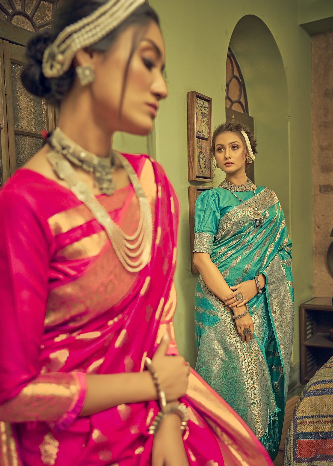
1. Can you estimate how far the long beaded necklace at column 100, row 212 is from the silver pendant at column 105, row 176? Reply in plain English.
The Euclidean distance from the silver pendant at column 105, row 176 to the long beaded necklace at column 100, row 212 measures 6.3 cm.
2. From the camera, how far is the silver pendant at column 105, row 176? Reply in plain English.
The camera sees the silver pendant at column 105, row 176 at a depth of 106.4 cm.
3. Report the depth value at the long beaded necklace at column 100, row 212. Reply in plain English.
Along the camera's viewing axis, the long beaded necklace at column 100, row 212 is 104.2 cm out.
4. distance from camera to the silver choker necklace at column 86, row 160? Reply in plain English.
From the lens, the silver choker necklace at column 86, row 160 is about 104.8 cm away.
5. How far do you reckon the spot at pixel column 110, row 118 is from the silver choker necklace at column 86, row 160? Reply in plain English.
Straight-line distance, the spot at pixel column 110, row 118 to the silver choker necklace at column 86, row 160: 8.1 cm.
6. So how far away from us is the spot at pixel column 110, row 118 in this picture? Reply in plain English.
Along the camera's viewing axis, the spot at pixel column 110, row 118 is 102.0 cm out.
7. Need the camera-distance difference: the spot at pixel column 163, row 259 minus the spot at pixel column 131, row 82. Reply in plain English.
With the spot at pixel column 131, row 82 set to zero depth, the spot at pixel column 163, row 259 sits at 16.1 cm.
